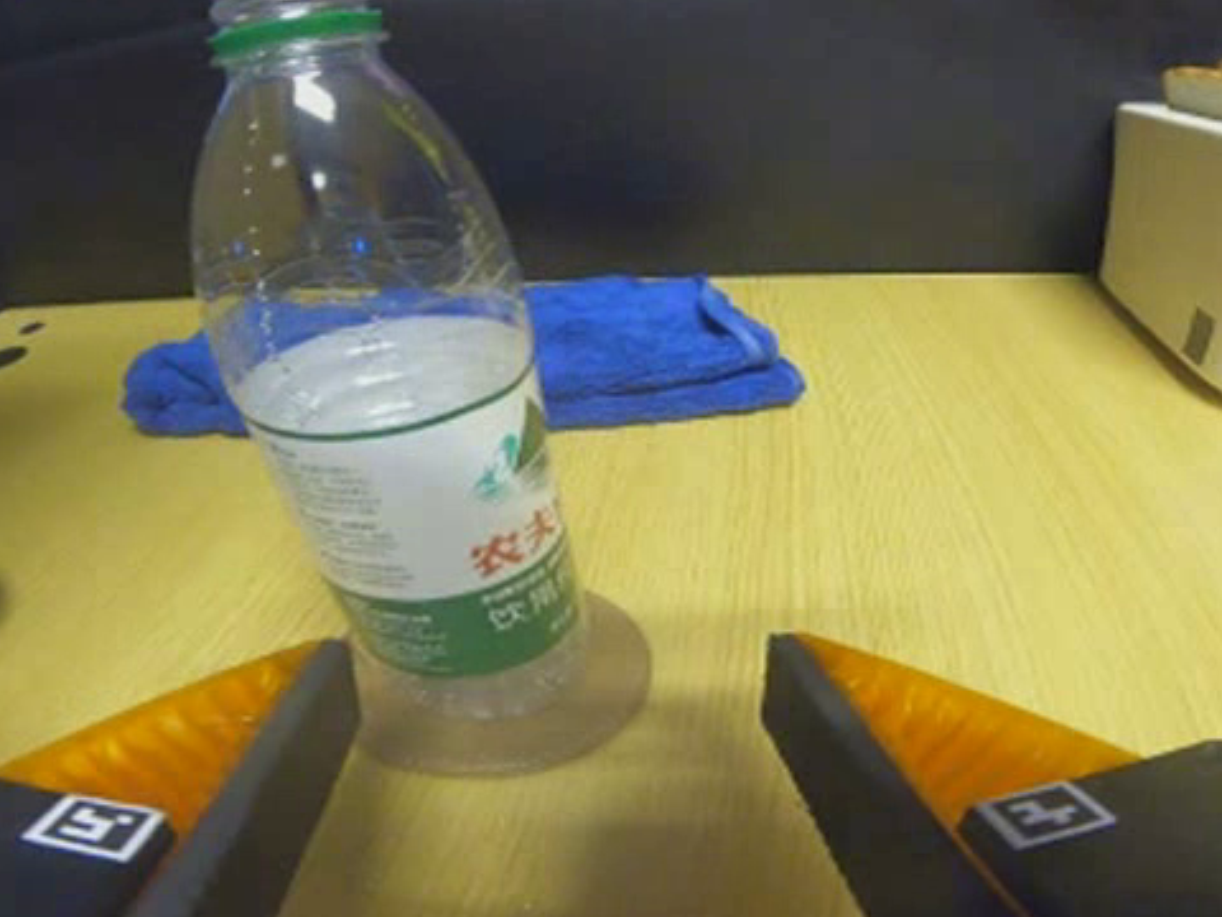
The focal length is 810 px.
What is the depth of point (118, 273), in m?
0.542
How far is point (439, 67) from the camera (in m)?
0.472
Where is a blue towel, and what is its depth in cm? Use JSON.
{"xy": [698, 365], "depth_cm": 39.0}
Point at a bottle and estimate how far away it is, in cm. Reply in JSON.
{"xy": [357, 276], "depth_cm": 14.2}
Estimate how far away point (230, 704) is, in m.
0.121
